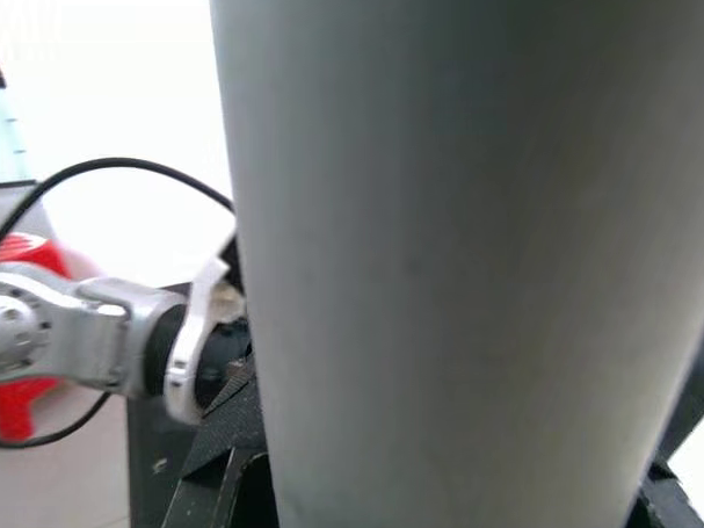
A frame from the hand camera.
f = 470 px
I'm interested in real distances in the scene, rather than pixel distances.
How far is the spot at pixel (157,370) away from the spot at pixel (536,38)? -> 9.4 inches
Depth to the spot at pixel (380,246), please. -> 1.7 inches
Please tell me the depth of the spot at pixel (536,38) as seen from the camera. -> 1.3 inches
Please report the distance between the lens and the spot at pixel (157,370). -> 9.2 inches
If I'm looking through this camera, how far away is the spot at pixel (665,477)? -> 2.6 inches
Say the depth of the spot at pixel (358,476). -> 2.2 inches
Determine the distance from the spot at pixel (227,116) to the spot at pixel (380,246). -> 0.9 inches
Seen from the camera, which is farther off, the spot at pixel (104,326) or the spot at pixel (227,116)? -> the spot at pixel (104,326)
